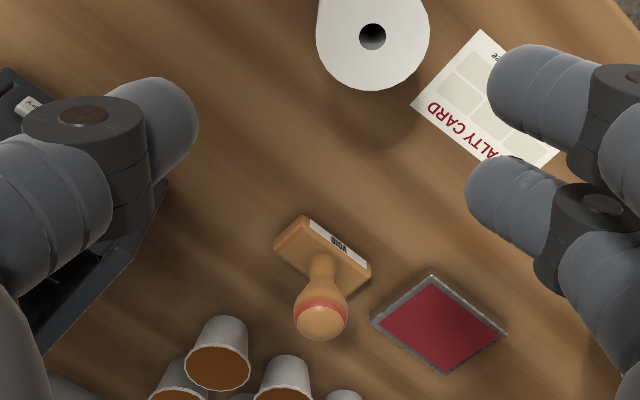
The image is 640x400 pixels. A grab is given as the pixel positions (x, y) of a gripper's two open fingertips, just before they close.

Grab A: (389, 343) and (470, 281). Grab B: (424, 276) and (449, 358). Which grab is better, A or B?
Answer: A

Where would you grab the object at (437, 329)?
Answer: [[395, 349], [482, 287]]

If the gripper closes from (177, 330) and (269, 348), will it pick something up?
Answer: Yes

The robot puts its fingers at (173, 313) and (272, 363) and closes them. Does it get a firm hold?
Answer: No

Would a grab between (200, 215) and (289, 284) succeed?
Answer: No

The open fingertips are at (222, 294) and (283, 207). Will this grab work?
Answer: No

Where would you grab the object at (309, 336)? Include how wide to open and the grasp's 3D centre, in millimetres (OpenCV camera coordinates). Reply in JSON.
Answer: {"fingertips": [[272, 263], [372, 315]], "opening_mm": 71, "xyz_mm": [2, 53, 344]}

